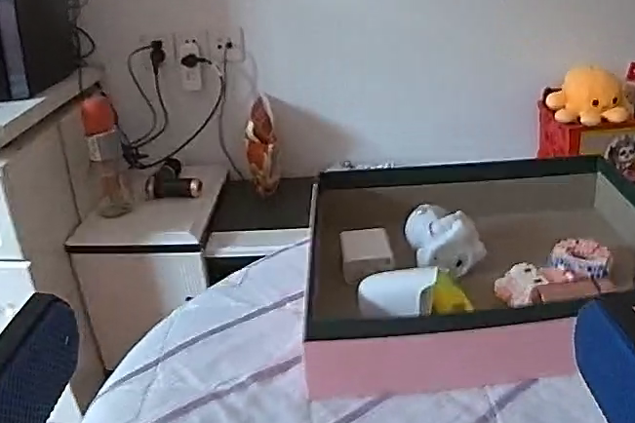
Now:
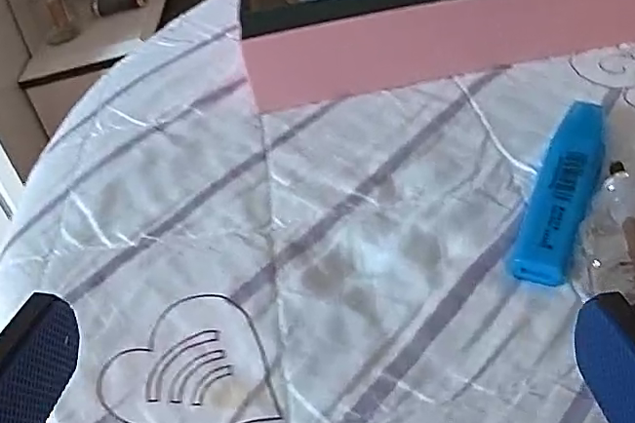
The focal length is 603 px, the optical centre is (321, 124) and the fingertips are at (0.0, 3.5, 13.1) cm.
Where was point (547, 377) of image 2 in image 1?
out of view
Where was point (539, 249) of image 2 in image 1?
out of view
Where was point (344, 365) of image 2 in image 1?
out of view
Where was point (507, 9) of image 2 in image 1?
[542, 335]
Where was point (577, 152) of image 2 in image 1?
out of view
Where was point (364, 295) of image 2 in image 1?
out of view
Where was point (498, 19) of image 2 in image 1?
[533, 342]
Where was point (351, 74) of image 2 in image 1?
[395, 377]
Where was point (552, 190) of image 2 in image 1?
out of view
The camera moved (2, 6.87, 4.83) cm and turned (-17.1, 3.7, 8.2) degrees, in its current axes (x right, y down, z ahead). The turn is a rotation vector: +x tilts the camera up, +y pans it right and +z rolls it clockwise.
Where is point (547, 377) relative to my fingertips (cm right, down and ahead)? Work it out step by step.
Match in image 1: out of view, so can't triangulate
Estimated depth: about 17.2 cm
Right of the camera: about 7.3 cm
Down from the camera: about 8.2 cm
From the fingertips = (right, down, depth) - fingertips = (7.3, 8.2, 17.2) - (0.0, 3.5, 13.1) = (7.3, 4.7, 4.1) cm
Between the fingers? no
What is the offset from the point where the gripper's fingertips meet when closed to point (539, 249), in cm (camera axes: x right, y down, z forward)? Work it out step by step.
Match in image 1: out of view, so can't triangulate
Estimated depth: about 20.6 cm
Right of the camera: about 8.0 cm
Down from the camera: about 4.6 cm
From the fingertips = (right, down, depth) - fingertips = (8.0, 4.6, 20.6) - (0.0, 3.5, 13.1) = (8.0, 1.1, 7.5) cm
Between the fingers? no
